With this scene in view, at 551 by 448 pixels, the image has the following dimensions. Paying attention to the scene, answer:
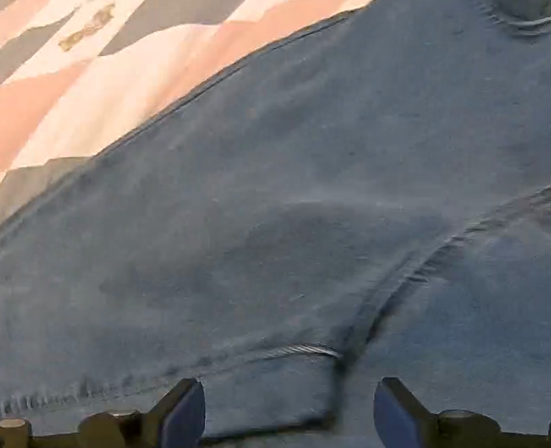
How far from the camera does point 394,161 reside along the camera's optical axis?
21.3 cm

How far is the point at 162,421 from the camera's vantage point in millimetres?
94

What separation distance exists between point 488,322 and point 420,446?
9.4cm

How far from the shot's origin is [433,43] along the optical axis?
233 mm

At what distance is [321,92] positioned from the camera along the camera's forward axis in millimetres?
247

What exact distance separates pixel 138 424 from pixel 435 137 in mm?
173

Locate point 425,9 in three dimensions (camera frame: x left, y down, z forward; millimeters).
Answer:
(-79, -115, 241)

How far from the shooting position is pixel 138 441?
86mm

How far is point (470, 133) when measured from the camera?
20.4 centimetres

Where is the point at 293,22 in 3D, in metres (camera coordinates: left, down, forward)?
(-0.012, -0.136, 0.319)

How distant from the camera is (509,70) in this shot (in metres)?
0.210

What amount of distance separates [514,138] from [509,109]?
0.016 meters

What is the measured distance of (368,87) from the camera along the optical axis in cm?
23.8

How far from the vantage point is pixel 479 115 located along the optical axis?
8.12 inches

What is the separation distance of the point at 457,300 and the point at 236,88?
0.533 ft

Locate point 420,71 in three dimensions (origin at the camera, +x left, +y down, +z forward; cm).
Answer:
(-7.1, -7.5, 23.0)
